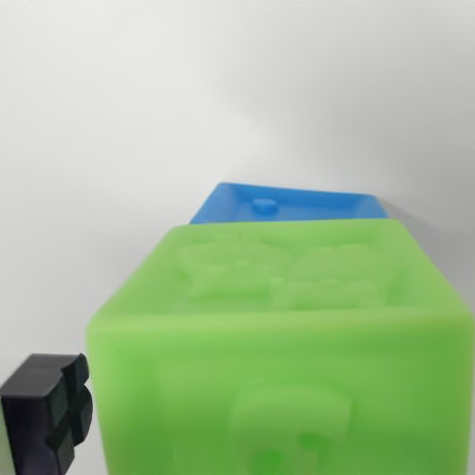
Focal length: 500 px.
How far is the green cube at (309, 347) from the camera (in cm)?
7.0
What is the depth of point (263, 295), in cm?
7.9
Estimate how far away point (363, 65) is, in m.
0.156
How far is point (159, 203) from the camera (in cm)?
16.8
